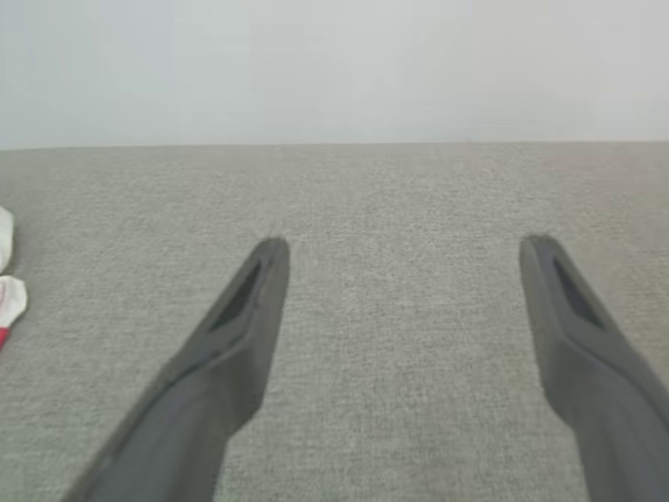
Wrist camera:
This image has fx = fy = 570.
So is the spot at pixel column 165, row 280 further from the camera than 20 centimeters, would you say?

Yes.

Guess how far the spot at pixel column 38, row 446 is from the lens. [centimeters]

19.0 centimeters.

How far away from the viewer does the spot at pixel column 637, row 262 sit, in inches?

9.7 inches.

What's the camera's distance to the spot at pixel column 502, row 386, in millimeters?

195 millimeters.

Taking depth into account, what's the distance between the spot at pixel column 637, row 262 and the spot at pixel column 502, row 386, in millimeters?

105 millimeters.

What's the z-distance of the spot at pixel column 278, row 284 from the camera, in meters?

0.101 meters.

